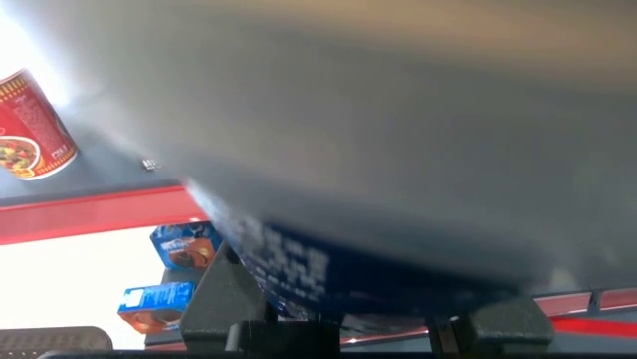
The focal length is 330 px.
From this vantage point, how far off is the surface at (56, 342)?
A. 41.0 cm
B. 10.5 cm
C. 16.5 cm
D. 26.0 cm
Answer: D.
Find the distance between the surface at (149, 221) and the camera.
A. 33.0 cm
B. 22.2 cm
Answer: A.
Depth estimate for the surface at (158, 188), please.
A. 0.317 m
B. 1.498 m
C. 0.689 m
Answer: A.
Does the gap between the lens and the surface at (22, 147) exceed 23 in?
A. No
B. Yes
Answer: A.
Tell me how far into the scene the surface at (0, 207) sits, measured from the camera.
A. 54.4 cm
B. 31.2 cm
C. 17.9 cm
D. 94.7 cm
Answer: B.
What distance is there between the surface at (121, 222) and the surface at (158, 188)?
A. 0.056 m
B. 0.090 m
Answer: A.
